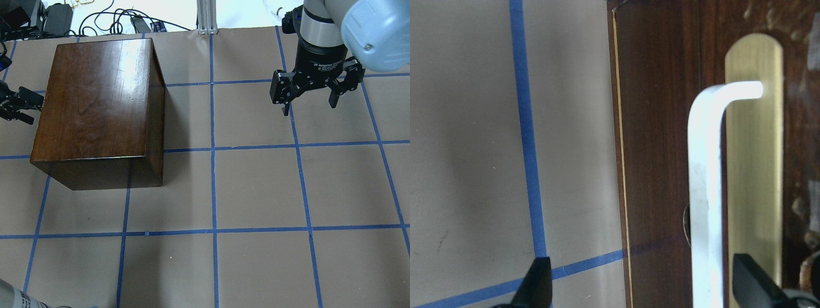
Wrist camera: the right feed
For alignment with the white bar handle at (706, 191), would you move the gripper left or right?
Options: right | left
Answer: right
